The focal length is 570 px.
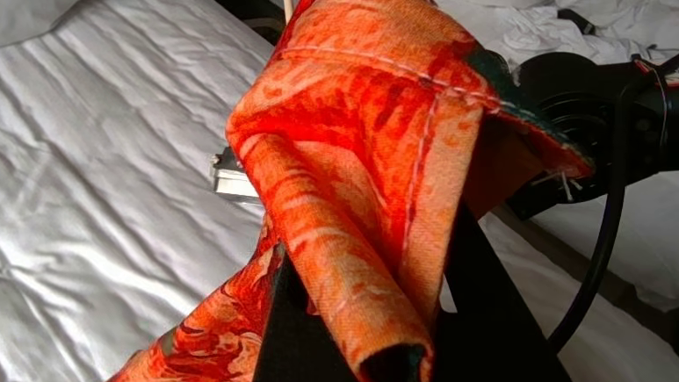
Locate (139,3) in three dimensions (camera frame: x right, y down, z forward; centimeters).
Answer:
(-37.6, -35.2, 102.7)

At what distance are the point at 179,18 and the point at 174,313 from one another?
2.064ft

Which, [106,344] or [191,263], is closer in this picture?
[106,344]

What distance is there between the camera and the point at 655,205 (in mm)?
1131

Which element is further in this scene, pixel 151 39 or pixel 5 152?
pixel 151 39

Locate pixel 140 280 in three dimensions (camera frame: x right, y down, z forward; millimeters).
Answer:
(-215, 96, 606)

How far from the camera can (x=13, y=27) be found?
2.752 ft

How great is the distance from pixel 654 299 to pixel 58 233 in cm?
118.2

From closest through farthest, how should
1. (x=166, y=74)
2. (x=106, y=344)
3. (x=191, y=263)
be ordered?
(x=106, y=344), (x=191, y=263), (x=166, y=74)

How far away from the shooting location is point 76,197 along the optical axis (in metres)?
0.666

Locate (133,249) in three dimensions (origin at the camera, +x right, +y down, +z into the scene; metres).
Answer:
(-0.233, 0.066, 0.631)

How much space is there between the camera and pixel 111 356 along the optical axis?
53.7cm

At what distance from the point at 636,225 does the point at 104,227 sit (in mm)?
1026

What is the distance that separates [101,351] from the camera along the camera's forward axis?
0.538 meters

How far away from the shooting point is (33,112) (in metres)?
0.755

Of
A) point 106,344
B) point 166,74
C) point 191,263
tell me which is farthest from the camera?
point 166,74

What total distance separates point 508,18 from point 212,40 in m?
0.740

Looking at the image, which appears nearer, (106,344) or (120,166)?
(106,344)

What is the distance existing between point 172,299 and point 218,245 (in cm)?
8.9

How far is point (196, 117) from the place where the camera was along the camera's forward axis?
824 mm

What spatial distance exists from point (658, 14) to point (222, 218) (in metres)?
1.219

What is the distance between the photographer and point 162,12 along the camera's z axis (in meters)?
1.018

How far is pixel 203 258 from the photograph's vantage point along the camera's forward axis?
0.644 m
